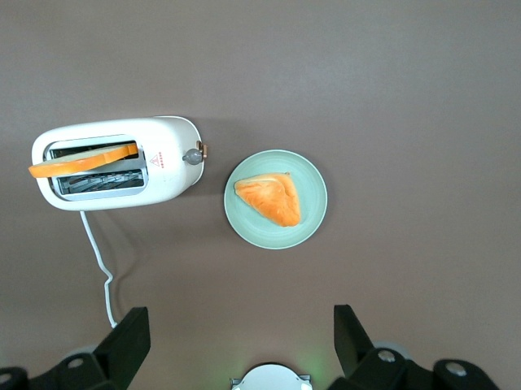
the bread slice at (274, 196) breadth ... 3.9 inches.
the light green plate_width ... 7.9 inches.
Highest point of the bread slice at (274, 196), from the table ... 1.9 inches.
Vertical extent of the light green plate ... 0.7 inches.
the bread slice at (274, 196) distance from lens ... 22.8 inches.
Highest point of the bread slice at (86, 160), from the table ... 9.4 inches.
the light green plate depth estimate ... 25.1 inches.
